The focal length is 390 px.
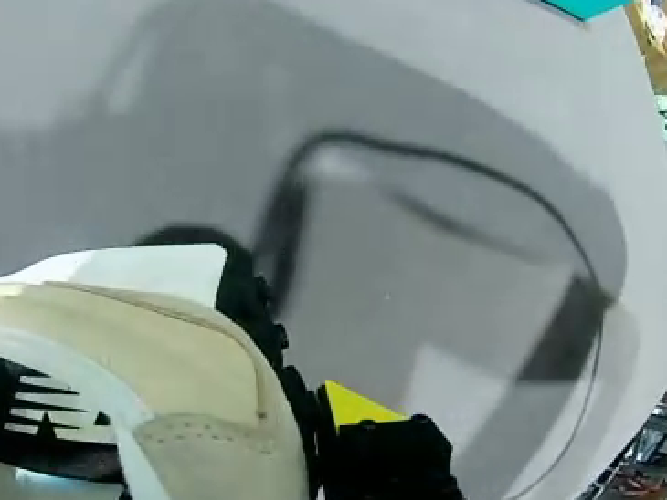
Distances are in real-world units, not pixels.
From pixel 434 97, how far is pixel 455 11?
0.095 m

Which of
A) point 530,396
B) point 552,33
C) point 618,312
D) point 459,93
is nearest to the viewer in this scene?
point 459,93

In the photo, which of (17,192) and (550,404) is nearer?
(17,192)

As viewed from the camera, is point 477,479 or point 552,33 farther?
point 552,33

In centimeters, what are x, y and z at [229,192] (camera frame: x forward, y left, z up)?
(19.4, 5.4, 3.0)

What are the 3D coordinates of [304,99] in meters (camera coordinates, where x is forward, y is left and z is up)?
(0.211, 0.015, 0.087)

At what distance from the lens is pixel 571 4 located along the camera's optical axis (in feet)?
1.049

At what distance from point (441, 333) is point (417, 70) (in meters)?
0.179

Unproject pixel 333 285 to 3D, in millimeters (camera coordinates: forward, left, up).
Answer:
(217, 0, -20)

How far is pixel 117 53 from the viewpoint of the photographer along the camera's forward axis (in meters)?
0.168

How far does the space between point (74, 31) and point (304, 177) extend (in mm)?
161

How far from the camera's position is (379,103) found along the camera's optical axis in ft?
0.756

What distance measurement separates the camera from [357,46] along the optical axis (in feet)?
0.740

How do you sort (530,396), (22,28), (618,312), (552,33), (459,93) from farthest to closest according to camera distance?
(618,312), (552,33), (530,396), (459,93), (22,28)

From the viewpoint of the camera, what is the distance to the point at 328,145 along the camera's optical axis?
216 mm

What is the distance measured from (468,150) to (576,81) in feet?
0.719

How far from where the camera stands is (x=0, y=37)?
136mm

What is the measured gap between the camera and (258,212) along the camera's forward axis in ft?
0.657

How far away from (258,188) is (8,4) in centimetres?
20.3

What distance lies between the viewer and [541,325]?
11.61 inches

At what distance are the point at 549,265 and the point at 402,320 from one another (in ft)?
0.520

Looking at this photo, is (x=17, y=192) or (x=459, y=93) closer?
(x=17, y=192)

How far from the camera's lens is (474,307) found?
0.261 m
